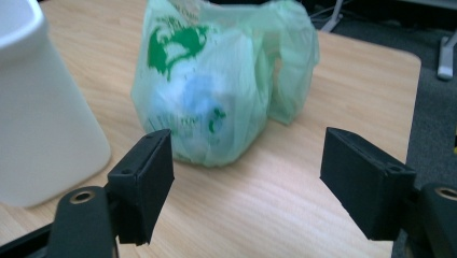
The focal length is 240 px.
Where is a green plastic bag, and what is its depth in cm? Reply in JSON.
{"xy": [216, 85], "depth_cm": 21.1}
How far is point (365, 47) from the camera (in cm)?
41.7
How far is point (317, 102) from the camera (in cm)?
32.5
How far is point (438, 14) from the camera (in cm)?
165.3
